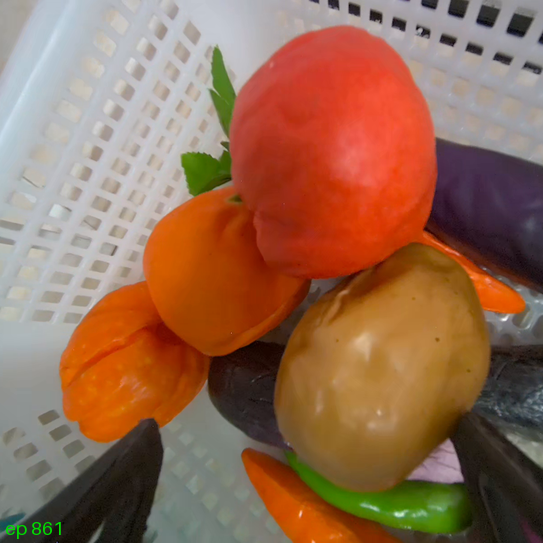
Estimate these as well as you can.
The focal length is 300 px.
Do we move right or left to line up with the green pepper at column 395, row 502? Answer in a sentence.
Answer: Pretty sure it's right.
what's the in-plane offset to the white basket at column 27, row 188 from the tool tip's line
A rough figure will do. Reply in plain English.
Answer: 0.12 meters to the left and 0.05 meters up in the gripper's frame.
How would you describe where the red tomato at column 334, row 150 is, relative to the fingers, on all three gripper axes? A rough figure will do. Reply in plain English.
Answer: Should be 0.01 meters to the right, 0.08 meters up and 0.02 meters forward.
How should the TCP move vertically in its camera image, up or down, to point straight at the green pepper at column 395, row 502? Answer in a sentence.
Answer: It has to go down to point at the green pepper at column 395, row 502.
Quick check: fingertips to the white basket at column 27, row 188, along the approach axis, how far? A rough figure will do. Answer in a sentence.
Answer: That'd be 0.07 meters.
